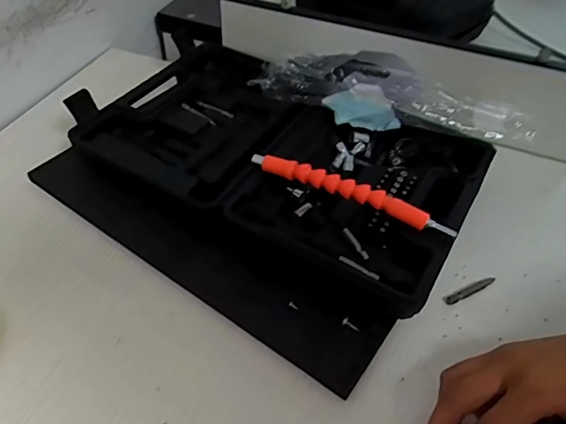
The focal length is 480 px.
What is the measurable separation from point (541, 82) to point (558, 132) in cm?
5.7

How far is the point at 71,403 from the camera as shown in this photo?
0.31 meters

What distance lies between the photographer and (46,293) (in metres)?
0.36

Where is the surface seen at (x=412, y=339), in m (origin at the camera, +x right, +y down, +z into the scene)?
(0.093, 0.092, 0.344)

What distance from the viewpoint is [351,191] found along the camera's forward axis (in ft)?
1.23

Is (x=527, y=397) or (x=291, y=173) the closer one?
(x=527, y=397)

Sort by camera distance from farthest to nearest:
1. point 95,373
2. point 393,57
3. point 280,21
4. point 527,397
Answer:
point 280,21 → point 393,57 → point 95,373 → point 527,397

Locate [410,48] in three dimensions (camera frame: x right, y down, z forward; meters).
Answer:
(0.127, -0.162, 0.473)

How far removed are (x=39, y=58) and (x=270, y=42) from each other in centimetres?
24.8

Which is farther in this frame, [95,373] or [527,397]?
[95,373]

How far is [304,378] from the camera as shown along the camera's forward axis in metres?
0.33

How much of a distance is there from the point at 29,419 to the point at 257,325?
0.508 feet

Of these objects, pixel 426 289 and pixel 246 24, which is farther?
pixel 246 24

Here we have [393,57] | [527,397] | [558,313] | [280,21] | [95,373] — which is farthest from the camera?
[280,21]

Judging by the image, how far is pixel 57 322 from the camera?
34.6 centimetres

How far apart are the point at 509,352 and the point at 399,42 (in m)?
0.31

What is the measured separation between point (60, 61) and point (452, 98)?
425 mm

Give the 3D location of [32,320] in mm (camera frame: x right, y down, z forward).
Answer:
(-181, 78, 345)

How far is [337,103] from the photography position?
47.5cm

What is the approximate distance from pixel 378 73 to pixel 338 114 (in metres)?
0.06

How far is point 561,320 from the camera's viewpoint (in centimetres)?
36.2

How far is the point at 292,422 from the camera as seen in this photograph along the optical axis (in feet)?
1.01

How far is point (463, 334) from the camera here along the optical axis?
354 millimetres
